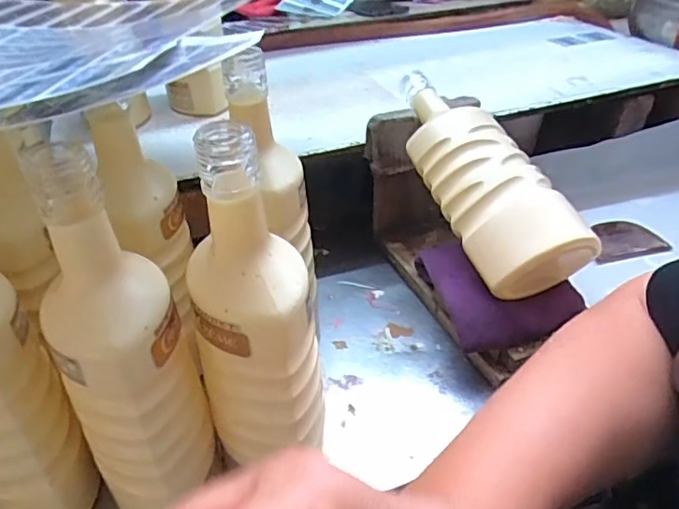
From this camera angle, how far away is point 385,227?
621 mm

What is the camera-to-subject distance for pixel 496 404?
0.30 metres

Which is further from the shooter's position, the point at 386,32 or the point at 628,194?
the point at 386,32

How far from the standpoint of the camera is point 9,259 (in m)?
0.37

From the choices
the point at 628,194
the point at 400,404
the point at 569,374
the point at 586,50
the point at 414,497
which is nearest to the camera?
the point at 414,497

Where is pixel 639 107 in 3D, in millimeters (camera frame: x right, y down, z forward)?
(363, -178, 677)

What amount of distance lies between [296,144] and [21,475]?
375mm

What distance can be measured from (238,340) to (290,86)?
0.48 metres

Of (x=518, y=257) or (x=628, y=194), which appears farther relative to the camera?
(x=628, y=194)

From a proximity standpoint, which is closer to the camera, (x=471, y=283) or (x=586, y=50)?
(x=471, y=283)

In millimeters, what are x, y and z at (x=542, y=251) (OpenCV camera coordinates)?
(153, -2, 419)

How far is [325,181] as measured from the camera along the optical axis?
23.02 inches

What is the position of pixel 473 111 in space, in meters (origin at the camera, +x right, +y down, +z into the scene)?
(0.122, -0.130, 0.507)

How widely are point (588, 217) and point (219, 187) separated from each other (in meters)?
0.51

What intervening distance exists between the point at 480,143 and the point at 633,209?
1.049ft

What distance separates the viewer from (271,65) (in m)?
0.74

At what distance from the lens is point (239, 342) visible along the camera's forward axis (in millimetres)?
294

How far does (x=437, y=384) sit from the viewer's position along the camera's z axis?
471mm

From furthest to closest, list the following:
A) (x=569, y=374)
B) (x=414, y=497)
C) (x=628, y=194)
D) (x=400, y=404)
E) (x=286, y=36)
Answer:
(x=286, y=36), (x=628, y=194), (x=400, y=404), (x=569, y=374), (x=414, y=497)

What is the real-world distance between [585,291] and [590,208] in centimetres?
13.2

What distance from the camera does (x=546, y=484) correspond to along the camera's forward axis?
0.25m

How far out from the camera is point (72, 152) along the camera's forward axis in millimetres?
261

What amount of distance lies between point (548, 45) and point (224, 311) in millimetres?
743
